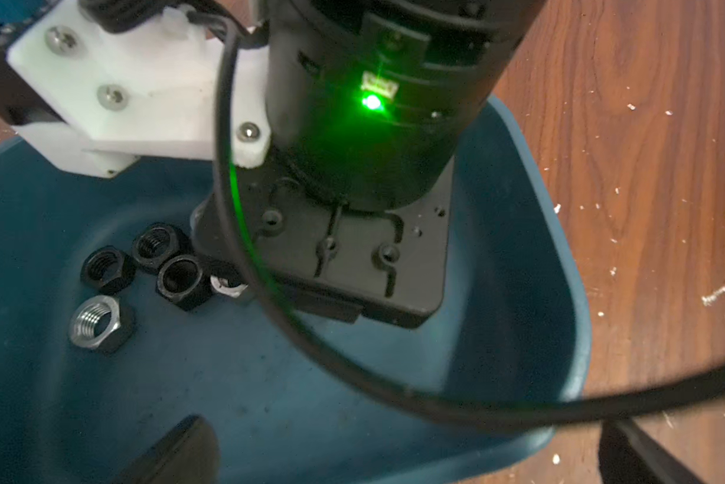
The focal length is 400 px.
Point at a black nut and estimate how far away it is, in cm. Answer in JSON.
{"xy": [107, 268], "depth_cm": 21.1}
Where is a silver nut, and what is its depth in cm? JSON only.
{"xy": [95, 335], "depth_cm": 19.7}
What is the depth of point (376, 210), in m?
0.115
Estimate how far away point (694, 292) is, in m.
0.214
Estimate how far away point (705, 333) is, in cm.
20.4
